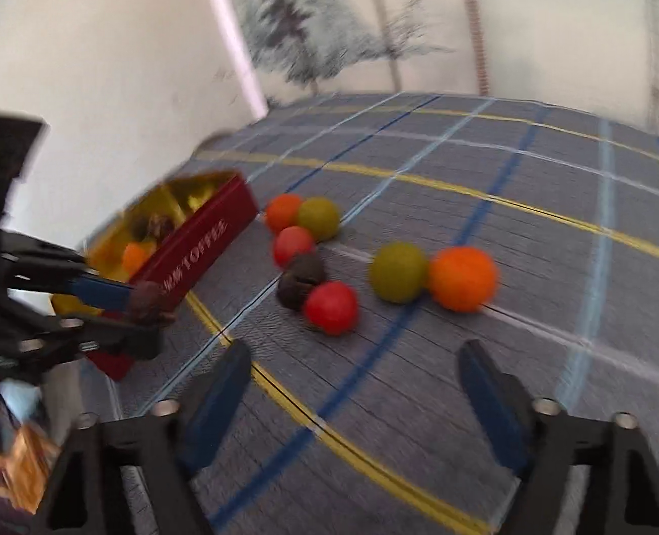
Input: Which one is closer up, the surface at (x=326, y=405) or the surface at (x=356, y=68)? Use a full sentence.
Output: Comparing how far the surface at (x=326, y=405) and the surface at (x=356, y=68) are from the camera, the nearer is the surface at (x=326, y=405).
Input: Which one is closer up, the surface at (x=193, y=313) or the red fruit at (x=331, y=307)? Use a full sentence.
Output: Comparing how far the surface at (x=193, y=313) and the red fruit at (x=331, y=307) are from the camera, the nearer is the red fruit at (x=331, y=307).
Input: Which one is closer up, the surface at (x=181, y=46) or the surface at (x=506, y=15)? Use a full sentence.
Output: Comparing how far the surface at (x=181, y=46) and the surface at (x=506, y=15) are from the camera, the nearer is the surface at (x=506, y=15).
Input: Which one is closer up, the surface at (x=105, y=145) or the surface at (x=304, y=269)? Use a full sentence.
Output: Comparing how far the surface at (x=105, y=145) and the surface at (x=304, y=269) are from the camera, the nearer is the surface at (x=304, y=269).
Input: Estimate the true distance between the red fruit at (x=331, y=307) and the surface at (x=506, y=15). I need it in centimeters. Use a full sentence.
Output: The distance of the red fruit at (x=331, y=307) from the surface at (x=506, y=15) is about 85 centimeters.
